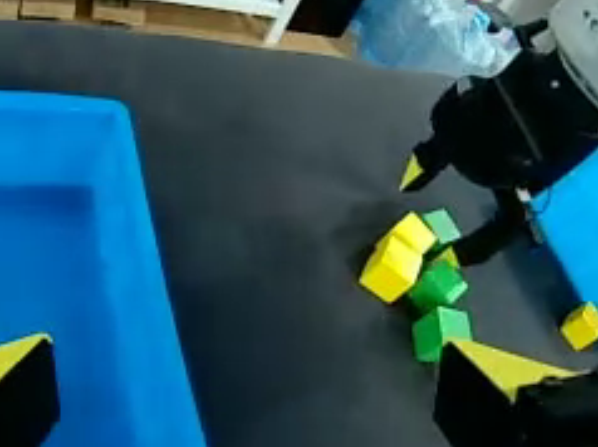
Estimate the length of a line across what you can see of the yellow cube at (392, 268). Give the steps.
Real size ≈ 4.3 cm
Edge pixels: (374, 295), (408, 245)
Size in pixels = √((408 − 374)² + (295 − 245)²) = 60 px
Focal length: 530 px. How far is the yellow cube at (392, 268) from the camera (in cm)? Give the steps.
Depth = focal length × real size ÷ size in pixels = 530 × 4.3 ÷ 60 = 38.0 cm
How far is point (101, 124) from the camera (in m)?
0.290
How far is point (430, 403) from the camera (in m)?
0.318
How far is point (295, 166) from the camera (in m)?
0.423
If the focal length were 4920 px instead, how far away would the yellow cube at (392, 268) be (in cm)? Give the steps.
Depth = focal length × real size ÷ size in pixels = 4920 × 4.3 ÷ 60 = 352.6 cm
